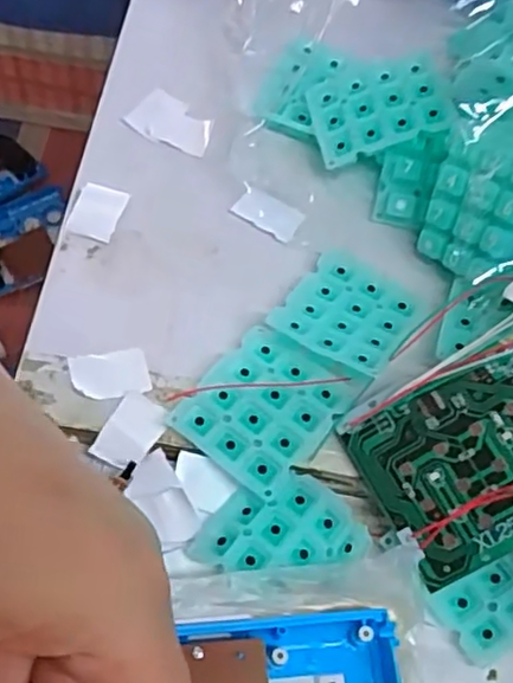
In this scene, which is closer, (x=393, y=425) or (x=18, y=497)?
(x=18, y=497)

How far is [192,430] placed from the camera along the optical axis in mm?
279

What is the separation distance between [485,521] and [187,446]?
0.369 ft

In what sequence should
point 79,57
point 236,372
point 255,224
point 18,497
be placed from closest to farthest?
point 18,497
point 236,372
point 255,224
point 79,57

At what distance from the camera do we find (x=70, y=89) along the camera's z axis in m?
1.216

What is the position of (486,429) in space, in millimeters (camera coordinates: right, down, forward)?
(84, 32, 272)

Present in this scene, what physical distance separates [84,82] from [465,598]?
110.8 centimetres

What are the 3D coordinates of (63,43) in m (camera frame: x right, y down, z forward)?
(-0.283, -0.432, 1.138)

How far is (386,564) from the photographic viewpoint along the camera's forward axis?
256 millimetres

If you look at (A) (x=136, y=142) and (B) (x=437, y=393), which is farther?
(A) (x=136, y=142)

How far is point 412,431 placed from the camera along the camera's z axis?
0.281 metres

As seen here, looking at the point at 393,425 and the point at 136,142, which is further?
the point at 136,142

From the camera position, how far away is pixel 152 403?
28.8 cm

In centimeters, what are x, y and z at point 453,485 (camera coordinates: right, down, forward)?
(7.2, 5.3, 27.1)

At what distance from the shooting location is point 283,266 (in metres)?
0.334

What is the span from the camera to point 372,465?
28.3cm

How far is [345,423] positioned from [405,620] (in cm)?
7.8

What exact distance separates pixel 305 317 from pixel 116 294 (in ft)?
0.261

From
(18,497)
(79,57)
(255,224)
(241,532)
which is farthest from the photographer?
(79,57)

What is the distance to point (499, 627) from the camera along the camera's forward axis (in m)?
0.268

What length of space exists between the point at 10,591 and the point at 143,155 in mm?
253

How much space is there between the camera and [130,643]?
0.160 meters

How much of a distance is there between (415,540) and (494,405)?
0.058m
